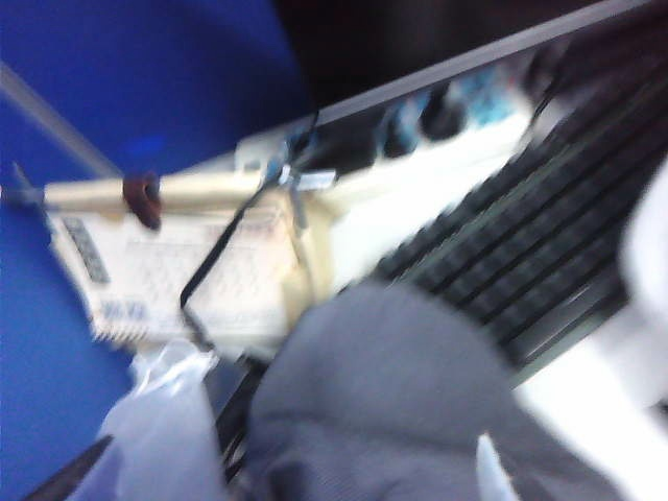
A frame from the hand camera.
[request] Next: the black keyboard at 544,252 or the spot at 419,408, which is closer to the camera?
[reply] The spot at 419,408
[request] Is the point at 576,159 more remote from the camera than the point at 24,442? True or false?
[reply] True
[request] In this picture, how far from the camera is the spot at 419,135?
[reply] 16.7 inches
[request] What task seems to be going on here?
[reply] The gripper may be handling or tidying items on a cluttered desk, though the blur makes the exact task unclear.
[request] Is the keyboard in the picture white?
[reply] No, it's black.
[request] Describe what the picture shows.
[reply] A blurry, tilted view of a cluttered white desk with a black keyboard, a dark gray rounded item in front, a desk calendar, a black cable, a translucent plastic-like item and a blue panel behind.
